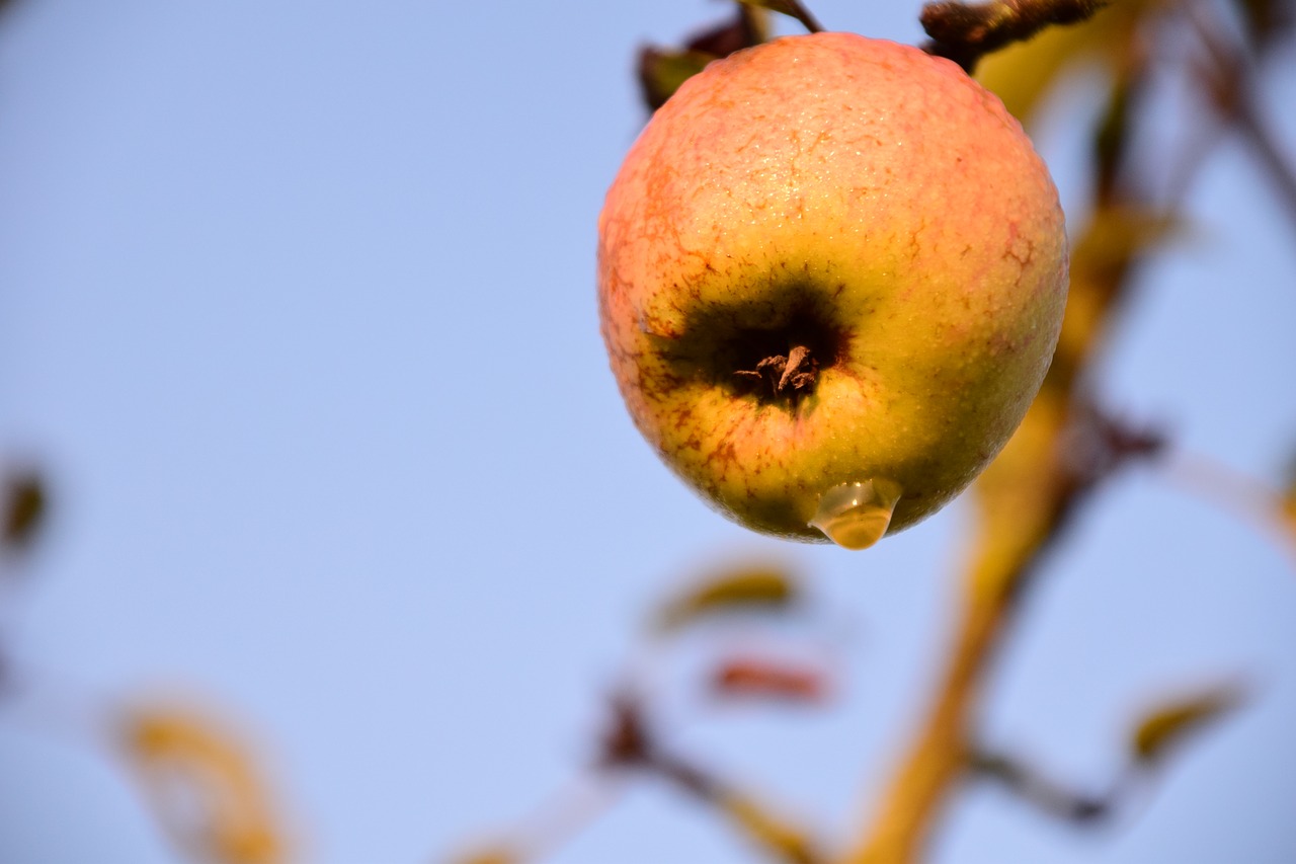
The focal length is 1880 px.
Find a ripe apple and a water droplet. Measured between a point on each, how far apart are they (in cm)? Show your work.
Ripe apple: at (832, 282), depth ≈ 26.7 cm
Water droplet: at (857, 512), depth ≈ 26.7 cm
Difference across the image ≈ 3.3 cm
Depth difference = 26.7 - 26.7 = 0.0 cm
Distance = √(difference across the image² + depth difference²) = √(3.3² + 0.0²) = 3.3 cm
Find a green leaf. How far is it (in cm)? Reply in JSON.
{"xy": [730, 596], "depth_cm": 45.4}
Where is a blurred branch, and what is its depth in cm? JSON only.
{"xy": [1019, 528], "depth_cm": 42.7}
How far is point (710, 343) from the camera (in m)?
0.28
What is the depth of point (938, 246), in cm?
26.3
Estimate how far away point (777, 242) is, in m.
0.27
